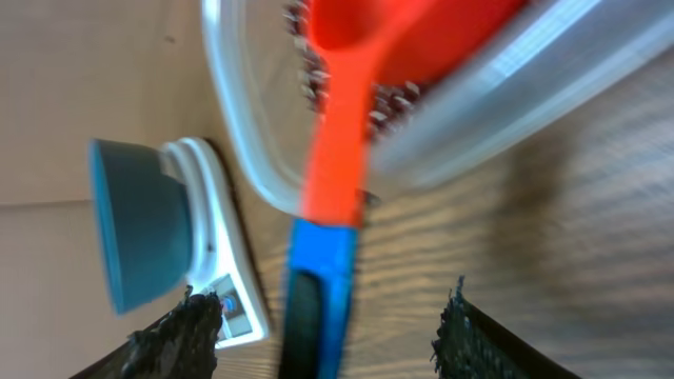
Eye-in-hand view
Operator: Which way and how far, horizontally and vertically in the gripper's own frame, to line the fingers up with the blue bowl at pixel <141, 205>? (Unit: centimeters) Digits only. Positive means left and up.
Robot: (15.5, -5.5)
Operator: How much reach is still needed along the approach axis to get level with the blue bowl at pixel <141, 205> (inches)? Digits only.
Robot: 6.6
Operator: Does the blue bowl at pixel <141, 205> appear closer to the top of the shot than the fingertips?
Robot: yes
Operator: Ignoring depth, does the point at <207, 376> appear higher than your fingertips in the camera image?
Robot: no
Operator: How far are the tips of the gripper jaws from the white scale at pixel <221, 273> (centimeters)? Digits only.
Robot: 25.0
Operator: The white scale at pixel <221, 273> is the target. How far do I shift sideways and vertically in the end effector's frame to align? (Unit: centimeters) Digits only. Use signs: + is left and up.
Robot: (10.6, -13.3)
